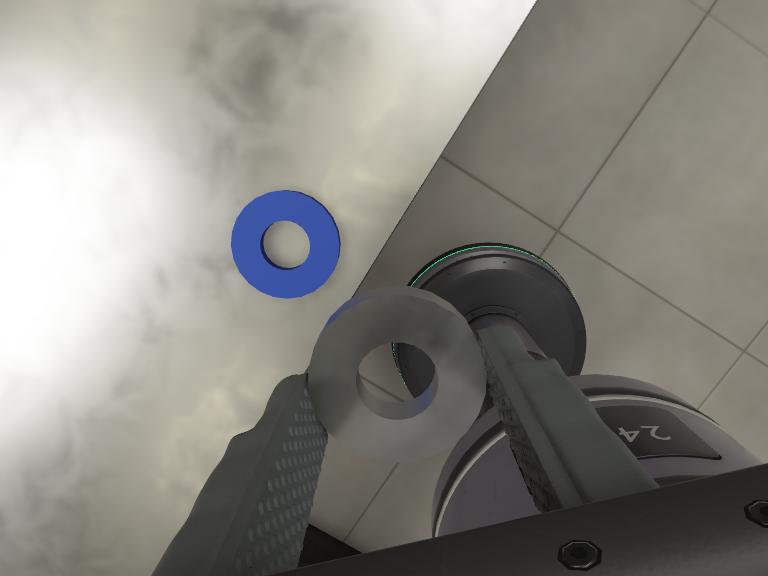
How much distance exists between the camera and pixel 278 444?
13.6 cm

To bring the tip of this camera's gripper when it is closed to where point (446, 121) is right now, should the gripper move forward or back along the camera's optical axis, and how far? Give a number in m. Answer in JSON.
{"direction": "forward", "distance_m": 0.315}

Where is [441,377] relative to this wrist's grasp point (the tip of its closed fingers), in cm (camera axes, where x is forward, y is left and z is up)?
(-1.0, -1.2, 0.4)

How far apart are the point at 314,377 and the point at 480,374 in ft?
0.17

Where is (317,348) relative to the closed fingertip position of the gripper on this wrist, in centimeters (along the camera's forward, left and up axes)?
(-1.1, 2.6, 1.3)

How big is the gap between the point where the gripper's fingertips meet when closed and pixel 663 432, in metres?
0.36

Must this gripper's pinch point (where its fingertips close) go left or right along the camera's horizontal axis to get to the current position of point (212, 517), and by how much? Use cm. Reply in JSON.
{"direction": "left", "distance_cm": 3.9}

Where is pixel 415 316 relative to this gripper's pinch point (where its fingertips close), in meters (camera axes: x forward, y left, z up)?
(-0.014, -0.004, 0.023)

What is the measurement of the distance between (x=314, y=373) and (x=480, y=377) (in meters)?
0.05

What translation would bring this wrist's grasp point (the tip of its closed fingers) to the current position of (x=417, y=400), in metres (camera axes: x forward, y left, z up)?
(0.003, -0.006, -0.006)

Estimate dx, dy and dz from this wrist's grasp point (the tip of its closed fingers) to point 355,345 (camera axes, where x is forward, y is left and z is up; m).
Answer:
(-0.011, 0.014, 0.014)

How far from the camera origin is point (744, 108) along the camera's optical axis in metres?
1.34

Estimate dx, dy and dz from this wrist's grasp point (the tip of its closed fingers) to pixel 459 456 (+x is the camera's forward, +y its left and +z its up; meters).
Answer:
(0.391, -0.072, -0.142)

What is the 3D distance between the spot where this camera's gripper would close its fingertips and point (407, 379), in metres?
1.05

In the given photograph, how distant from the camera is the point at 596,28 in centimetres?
131.1

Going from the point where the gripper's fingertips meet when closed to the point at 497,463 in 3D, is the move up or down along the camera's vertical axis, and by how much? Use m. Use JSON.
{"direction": "down", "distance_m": 0.126}

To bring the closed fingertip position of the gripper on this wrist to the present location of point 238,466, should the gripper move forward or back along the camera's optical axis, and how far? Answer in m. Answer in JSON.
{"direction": "back", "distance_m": 0.055}

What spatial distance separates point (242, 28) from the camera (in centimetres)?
48.5

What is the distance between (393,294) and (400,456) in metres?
0.05

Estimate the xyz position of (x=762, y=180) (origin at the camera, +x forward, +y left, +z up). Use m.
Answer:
(1.376, -0.935, 0.266)
